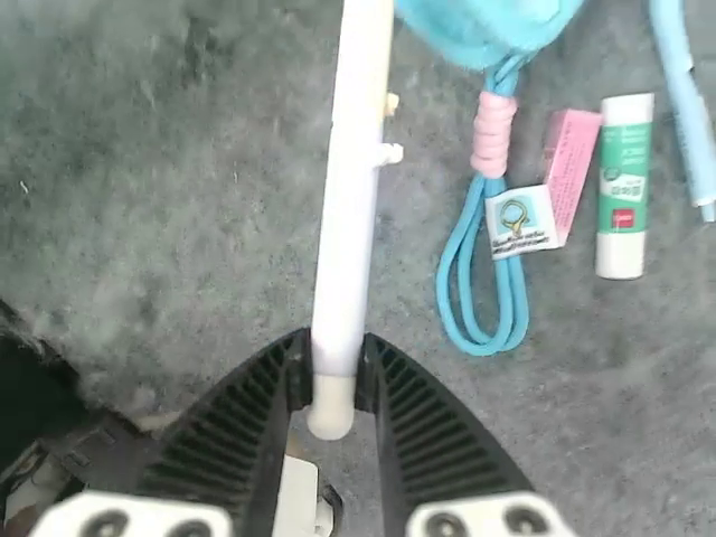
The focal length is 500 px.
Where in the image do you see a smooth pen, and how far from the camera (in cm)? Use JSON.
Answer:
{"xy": [355, 190], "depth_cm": 12.4}

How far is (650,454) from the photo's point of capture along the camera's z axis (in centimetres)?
27.4

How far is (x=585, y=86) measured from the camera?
0.226 m

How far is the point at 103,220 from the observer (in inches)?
8.83

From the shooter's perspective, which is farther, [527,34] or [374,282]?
[374,282]

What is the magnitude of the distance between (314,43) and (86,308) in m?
0.157

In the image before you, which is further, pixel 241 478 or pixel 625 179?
pixel 625 179

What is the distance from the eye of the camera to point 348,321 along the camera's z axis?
128 millimetres

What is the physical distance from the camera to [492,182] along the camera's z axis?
0.220 m

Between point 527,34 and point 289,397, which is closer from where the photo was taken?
point 289,397

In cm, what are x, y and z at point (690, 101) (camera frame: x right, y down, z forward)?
(14.2, -7.4, 22.2)

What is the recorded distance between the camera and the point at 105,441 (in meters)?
0.237

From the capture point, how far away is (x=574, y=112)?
214mm

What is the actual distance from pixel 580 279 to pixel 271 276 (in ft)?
0.492

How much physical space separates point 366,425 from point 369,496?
1.55 inches

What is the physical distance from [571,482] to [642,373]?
0.232ft

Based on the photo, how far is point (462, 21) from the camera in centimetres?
17.6

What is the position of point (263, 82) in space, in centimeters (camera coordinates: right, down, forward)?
(-4.5, -8.0, 21.5)
